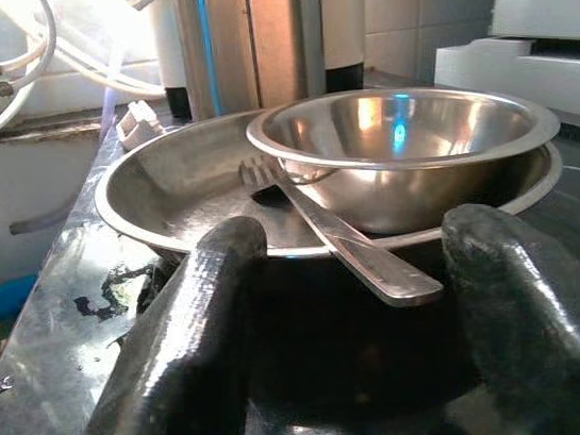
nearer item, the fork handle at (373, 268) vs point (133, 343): Point (133, 343).
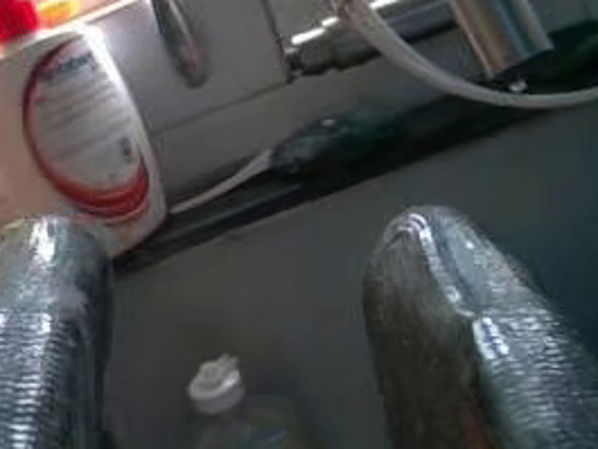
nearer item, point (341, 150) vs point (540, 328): Point (540, 328).
